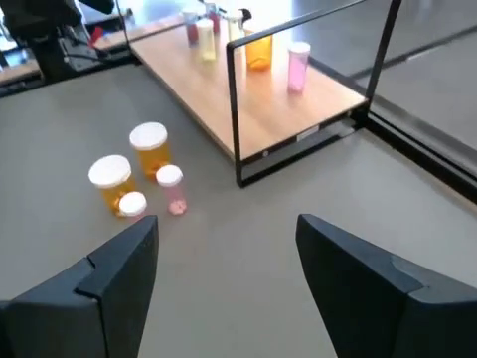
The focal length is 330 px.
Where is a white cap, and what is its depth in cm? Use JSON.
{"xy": [132, 205], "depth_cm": 31.2}
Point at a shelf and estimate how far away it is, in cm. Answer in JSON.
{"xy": [287, 109], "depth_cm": 41.8}
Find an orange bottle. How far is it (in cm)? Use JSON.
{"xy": [258, 49], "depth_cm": 47.7}
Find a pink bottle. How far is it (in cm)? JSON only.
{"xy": [296, 65], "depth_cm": 41.7}
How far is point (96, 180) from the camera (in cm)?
34.1
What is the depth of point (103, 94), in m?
0.585
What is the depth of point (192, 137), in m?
0.474
